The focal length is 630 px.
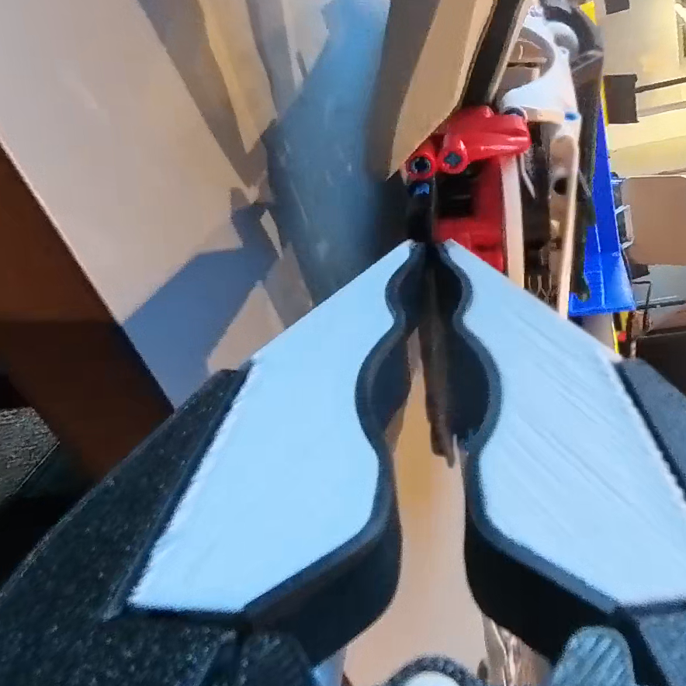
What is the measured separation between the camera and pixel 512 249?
0.153m

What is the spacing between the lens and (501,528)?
7.1 cm

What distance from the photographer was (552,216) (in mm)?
157

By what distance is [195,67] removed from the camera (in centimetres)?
14.7

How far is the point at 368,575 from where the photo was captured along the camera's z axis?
72mm

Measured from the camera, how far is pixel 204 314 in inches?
5.56

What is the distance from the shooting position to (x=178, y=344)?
0.133 metres

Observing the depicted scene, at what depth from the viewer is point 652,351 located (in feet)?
2.851
